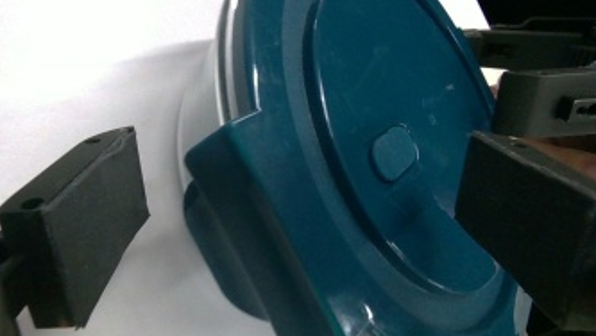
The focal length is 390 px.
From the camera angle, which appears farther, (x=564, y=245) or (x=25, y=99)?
(x=25, y=99)

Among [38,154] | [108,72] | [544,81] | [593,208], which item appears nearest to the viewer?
[593,208]

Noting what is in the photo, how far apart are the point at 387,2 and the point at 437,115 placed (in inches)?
1.73

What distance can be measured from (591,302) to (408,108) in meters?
0.07

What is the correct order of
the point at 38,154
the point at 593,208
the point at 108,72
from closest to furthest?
the point at 593,208 < the point at 38,154 < the point at 108,72

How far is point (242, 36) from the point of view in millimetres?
89

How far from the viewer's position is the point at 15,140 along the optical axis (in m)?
0.10

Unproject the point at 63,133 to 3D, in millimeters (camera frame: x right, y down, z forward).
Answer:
(-72, -11, 115)

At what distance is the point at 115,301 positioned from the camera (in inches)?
4.43

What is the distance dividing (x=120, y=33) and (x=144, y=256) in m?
0.08

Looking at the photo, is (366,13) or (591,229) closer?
(591,229)

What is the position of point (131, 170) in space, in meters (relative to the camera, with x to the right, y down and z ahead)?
(-0.040, 0.001, 0.090)

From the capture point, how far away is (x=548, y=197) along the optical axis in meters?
0.08

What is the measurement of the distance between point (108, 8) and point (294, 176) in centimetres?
10.9

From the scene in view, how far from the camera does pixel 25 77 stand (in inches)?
4.39

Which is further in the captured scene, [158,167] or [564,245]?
[158,167]

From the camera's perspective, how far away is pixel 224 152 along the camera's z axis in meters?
0.08

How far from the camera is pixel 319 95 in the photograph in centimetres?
9.5

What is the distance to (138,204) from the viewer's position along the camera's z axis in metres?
0.09

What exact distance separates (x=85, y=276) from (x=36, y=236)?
1.3 centimetres

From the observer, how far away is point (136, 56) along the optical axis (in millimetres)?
140

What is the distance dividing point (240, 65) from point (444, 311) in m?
0.09

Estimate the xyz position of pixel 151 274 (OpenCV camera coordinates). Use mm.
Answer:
(-47, 34, 122)
